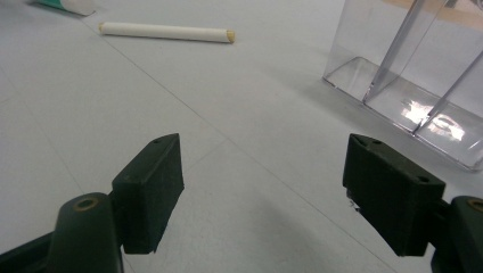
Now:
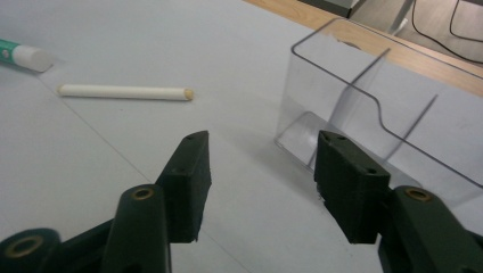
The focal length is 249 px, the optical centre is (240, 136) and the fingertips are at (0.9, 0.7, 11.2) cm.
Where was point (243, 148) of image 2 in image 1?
[288, 84]
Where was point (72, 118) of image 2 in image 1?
[111, 52]
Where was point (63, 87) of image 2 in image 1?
[104, 24]
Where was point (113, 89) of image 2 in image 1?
[154, 27]
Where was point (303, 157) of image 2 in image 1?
[355, 94]
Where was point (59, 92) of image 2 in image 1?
[101, 30]
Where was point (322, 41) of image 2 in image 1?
out of view
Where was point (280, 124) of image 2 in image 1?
[329, 67]
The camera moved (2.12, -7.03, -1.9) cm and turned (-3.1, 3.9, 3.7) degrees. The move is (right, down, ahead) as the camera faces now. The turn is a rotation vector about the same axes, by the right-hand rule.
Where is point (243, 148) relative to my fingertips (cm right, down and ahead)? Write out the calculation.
In image 1: (288, 84)
Lens distortion: small
Without the rotation = (288, 84) rotated by (3.1, -3.9, -3.7) degrees = (267, 68)
Disparity in y = 68 - 148 = -80 px
Pixels from centre = 68 - 136 = -68 px
Depth = (focal length * move down - pixels from centre * move ahead) / disparity = (249 * (-7.03) - (-68) * (-1.9)) / (-80) = (-1750.47 - 129.2) / (-80) = -1879.67 / (-80) = 23.5 cm
Right of the camera = (x - centre x) * depth / focal length = (243 - 240) * 23.5 / 249 = 0.3 cm
Down from the camera = (y - centre y) * depth / focal length = (148 - 136) * 23.5 / 249 = 1.1 cm
Offset = (right, down, depth) - fingertips = (0.3, 1.1, 23.5) - (0.9, 0.7, 11.2) = (-0.6, 0.4, 12.3) cm
Would closing now pinch that exact spot? no
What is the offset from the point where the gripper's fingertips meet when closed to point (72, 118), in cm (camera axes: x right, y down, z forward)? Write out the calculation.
In image 1: (111, 52)
Lens distortion: small
Without the rotation = (111, 52) rotated by (3.1, -3.9, -3.7) degrees = (80, 43)
Disparity in y = 43 - 118 = -75 px
Pixels from centre = 43 - 136 = -93 px
Depth = (focal length * move down - pixels from centre * move ahead) / disparity = (249 * (-7.03) - (-93) * (-1.9)) / (-75) = (-1750.47 - 176.7) / (-75) = -1927.17 / (-75) = 25.7 cm
Right of the camera: about -17.6 cm
Down from the camera: about -1.8 cm
Offset = (right, down, depth) - fingertips = (-17.6, -1.8, 25.7) - (0.9, 0.7, 11.2) = (-18.5, -2.5, 14.5) cm
Would closing now pinch that exact spot? no
